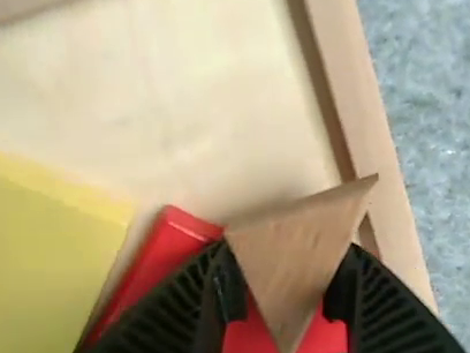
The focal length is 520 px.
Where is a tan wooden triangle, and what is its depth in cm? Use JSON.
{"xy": [289, 247], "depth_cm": 10.4}
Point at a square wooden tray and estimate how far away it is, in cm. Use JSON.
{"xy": [172, 54], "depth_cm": 11.1}
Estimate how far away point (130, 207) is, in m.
0.120
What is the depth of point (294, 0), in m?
0.108
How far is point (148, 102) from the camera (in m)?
0.114
